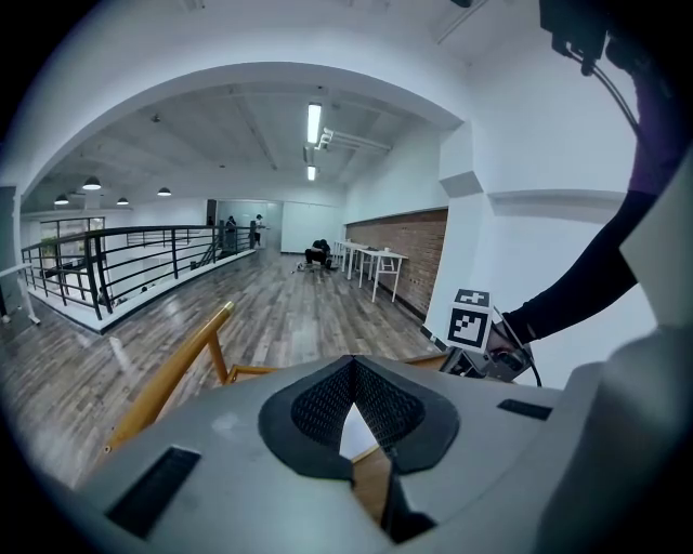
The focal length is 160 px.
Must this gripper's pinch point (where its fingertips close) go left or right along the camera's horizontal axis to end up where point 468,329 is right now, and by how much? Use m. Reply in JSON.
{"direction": "right", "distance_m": 0.159}

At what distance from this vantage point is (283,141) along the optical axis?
10.558 feet

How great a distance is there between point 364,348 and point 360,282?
1932 mm

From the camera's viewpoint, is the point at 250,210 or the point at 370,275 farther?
the point at 250,210

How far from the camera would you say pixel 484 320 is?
182 mm

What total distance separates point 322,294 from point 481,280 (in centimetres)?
210.5

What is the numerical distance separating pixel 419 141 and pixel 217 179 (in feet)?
18.37

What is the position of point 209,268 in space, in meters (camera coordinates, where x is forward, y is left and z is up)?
(2.959, 3.088, 0.174)

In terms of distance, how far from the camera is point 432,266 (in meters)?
1.91

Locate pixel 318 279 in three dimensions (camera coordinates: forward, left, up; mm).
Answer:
(3362, 649, -61)

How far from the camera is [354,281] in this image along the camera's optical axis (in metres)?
3.48

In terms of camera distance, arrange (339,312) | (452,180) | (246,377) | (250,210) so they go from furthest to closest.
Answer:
1. (250,210)
2. (339,312)
3. (452,180)
4. (246,377)

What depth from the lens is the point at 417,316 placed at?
2.12m

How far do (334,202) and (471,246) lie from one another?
16.582 ft

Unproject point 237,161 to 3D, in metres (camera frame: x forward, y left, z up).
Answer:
(3.918, 3.524, 3.615)

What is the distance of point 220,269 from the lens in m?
3.21

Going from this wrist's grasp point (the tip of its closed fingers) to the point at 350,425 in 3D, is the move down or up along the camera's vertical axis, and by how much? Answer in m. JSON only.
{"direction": "down", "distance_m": 0.186}

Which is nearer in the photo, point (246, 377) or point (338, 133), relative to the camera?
point (246, 377)

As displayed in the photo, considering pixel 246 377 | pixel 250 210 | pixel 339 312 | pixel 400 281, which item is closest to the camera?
pixel 246 377

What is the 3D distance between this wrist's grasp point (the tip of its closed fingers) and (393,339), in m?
1.64

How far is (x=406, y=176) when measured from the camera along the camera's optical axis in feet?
7.30

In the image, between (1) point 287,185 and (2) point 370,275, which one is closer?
(2) point 370,275

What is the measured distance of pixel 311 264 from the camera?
463.8 cm

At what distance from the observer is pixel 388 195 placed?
9.199 feet

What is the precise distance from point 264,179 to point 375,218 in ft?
12.74

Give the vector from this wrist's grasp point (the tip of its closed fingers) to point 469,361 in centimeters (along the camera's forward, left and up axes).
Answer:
(9.0, -17.2, -7.6)

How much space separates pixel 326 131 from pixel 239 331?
10.502ft
